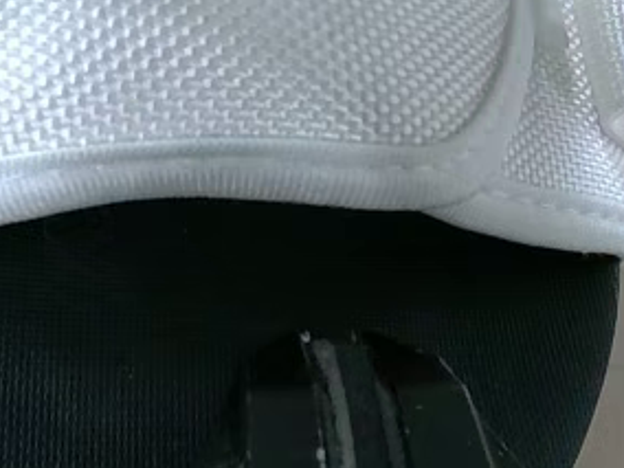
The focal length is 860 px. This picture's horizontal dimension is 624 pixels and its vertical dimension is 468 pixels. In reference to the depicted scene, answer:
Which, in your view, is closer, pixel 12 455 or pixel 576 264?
pixel 12 455

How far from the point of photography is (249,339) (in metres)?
0.096

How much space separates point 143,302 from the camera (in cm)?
9.5

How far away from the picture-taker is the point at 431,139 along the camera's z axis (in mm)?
93

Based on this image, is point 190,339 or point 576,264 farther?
point 576,264

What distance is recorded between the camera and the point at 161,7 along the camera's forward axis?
0.083 m

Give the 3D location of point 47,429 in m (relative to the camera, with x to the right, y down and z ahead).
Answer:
(-0.028, 0.021, 0.088)

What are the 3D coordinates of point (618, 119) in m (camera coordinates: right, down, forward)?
(0.042, -0.016, 0.123)

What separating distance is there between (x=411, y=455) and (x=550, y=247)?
54 mm

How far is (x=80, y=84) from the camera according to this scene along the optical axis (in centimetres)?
8.1

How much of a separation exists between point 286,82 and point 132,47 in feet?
0.050

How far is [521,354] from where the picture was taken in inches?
4.42

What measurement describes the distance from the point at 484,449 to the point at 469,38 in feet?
0.174

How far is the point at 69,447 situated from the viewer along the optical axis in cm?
8.8

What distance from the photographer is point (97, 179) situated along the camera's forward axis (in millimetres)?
79

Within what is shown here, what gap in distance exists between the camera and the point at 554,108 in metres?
0.114

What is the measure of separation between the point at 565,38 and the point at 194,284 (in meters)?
0.062

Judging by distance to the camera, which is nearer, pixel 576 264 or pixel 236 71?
pixel 236 71

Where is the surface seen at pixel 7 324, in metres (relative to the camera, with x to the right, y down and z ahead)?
(-0.032, 0.010, 0.090)

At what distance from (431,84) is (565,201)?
0.026 meters
